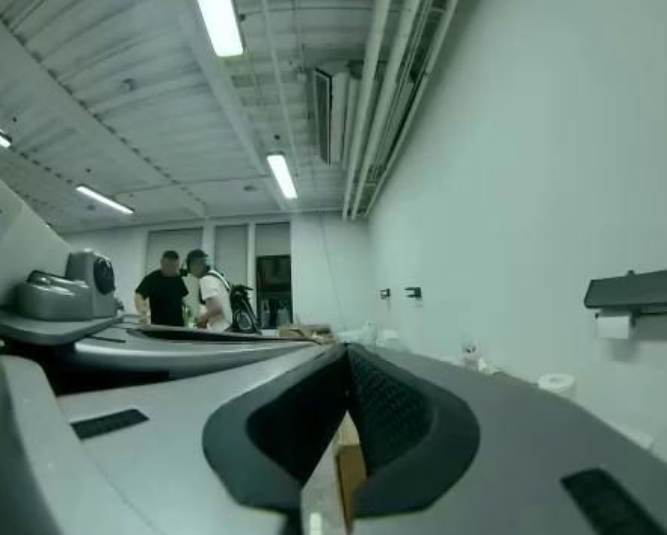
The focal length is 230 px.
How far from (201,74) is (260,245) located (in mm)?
3007

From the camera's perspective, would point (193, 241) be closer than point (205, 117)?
No

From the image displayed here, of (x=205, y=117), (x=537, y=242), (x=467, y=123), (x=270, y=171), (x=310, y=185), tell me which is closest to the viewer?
(x=537, y=242)

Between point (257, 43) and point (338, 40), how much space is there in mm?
591

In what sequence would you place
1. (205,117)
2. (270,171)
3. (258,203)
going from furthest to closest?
1. (258,203)
2. (270,171)
3. (205,117)

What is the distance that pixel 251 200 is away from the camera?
3736 mm

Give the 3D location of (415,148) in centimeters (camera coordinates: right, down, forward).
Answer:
(70.3, -100.8, 170.2)

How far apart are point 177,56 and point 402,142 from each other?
6.717 feet

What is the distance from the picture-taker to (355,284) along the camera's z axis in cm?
393.6

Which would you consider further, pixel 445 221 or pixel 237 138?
pixel 237 138

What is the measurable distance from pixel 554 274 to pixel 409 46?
5.164ft

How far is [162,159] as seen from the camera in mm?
2248

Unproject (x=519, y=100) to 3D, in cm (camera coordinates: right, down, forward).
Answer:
(74.2, -64.4, 58.4)

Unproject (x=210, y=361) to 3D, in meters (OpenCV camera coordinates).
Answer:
(-0.047, 0.037, 0.080)

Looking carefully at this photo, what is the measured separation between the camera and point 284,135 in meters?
2.179

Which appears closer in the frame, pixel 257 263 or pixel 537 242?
pixel 537 242

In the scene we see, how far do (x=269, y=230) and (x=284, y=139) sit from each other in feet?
6.866

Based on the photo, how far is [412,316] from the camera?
219.7 cm

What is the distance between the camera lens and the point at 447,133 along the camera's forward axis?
1188 millimetres

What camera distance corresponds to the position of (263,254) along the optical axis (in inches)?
158.85

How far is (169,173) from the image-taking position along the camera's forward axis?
2.551 metres

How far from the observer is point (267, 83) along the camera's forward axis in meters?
1.500

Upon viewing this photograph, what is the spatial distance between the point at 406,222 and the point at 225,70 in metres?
2.062
